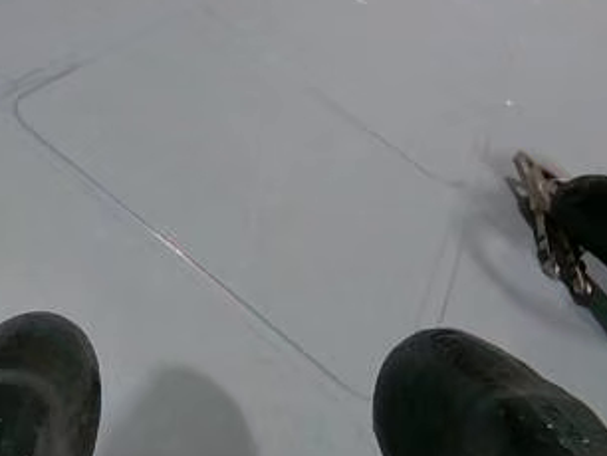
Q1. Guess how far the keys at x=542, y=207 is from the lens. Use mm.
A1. Approximately 265 millimetres

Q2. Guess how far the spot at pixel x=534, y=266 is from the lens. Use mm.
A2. Approximately 242 millimetres

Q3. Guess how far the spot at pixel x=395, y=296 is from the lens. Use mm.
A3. Approximately 191 millimetres

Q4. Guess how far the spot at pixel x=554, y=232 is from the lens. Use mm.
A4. Approximately 257 millimetres

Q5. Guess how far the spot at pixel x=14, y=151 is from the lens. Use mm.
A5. Approximately 160 millimetres

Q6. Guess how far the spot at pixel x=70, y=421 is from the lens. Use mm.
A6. Approximately 85 millimetres

